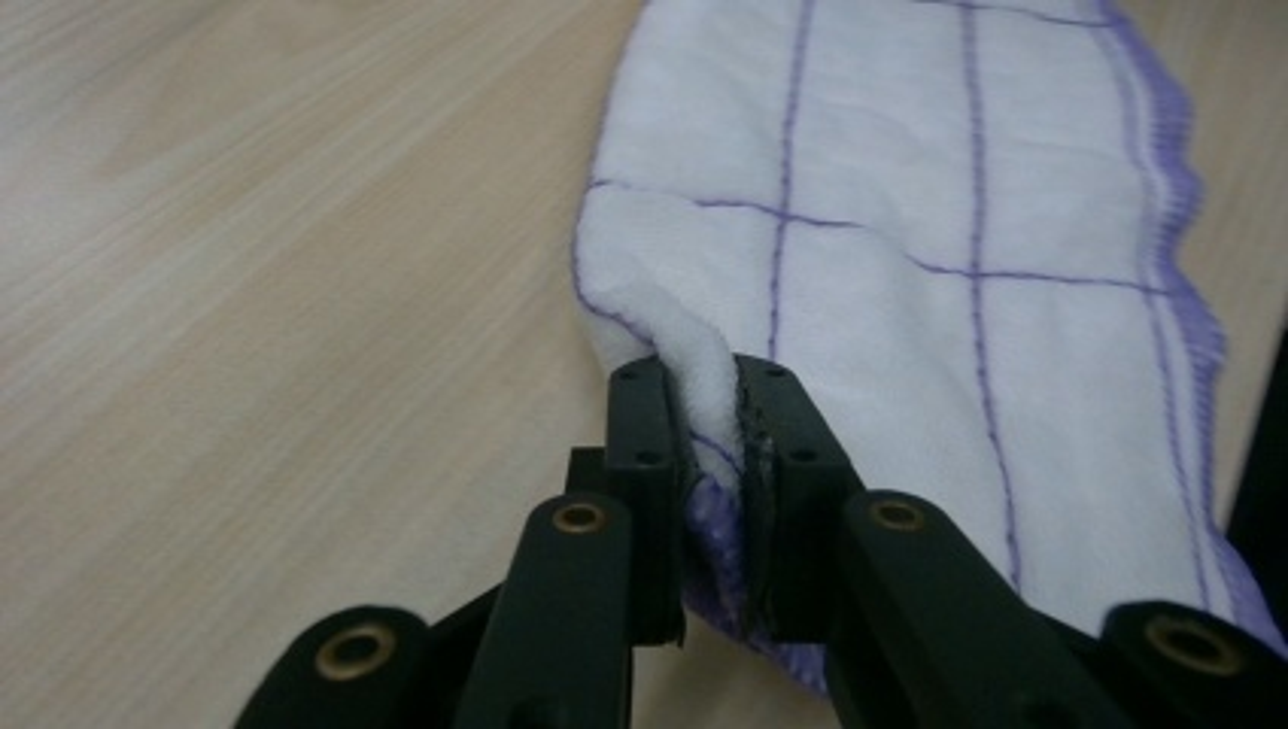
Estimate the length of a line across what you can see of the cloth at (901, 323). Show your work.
Real size ≈ 12.7 cm
Edge pixels: (587, 323), (1216, 323)
Size in the image = 1216 − 587 = 629 px
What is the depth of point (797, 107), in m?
0.167
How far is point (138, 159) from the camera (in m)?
0.158
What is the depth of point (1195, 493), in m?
0.105
